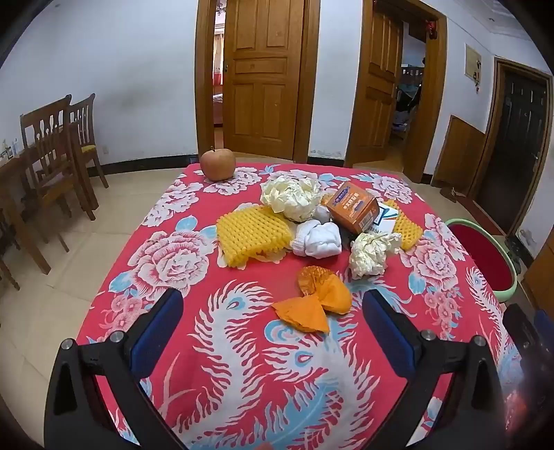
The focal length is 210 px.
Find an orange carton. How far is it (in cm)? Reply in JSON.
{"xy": [353, 207], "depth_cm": 23.5}
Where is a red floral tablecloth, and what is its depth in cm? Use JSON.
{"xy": [242, 363], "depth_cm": 14.5}
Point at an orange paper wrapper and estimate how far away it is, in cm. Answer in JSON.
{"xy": [314, 301], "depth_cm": 18.1}
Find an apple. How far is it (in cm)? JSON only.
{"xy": [217, 164], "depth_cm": 37.0}
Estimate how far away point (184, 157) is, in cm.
176.7
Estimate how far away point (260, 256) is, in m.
0.25
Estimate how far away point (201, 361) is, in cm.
14.2
